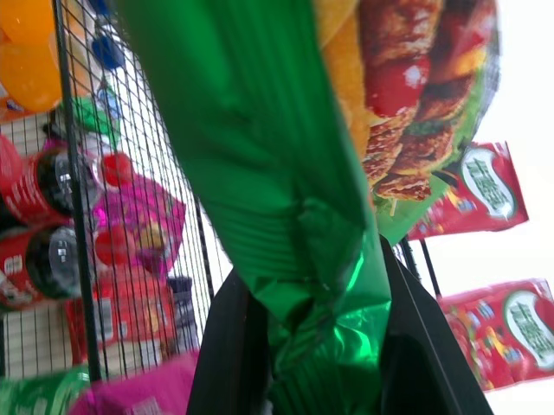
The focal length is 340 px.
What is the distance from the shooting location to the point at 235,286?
0.230ft

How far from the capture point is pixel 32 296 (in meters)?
0.268

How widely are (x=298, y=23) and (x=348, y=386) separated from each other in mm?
58

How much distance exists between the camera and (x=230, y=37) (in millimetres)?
45

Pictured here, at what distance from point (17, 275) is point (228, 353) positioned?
276mm

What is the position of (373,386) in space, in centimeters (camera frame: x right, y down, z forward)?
(1.7, 3.1, 5.8)

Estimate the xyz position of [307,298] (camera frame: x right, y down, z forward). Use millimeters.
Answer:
(6, 16, 59)

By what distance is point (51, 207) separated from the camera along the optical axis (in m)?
0.285

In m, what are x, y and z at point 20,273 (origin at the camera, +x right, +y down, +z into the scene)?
(-0.196, 0.052, 0.259)

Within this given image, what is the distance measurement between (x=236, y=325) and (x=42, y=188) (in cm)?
29.0

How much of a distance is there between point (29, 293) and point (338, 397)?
29.3 cm

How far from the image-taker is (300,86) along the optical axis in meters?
0.049

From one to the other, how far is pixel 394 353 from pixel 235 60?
5.6 cm

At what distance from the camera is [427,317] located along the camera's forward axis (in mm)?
64

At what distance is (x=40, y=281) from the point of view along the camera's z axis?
0.263m

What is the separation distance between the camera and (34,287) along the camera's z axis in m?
0.263

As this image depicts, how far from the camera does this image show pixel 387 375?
62mm
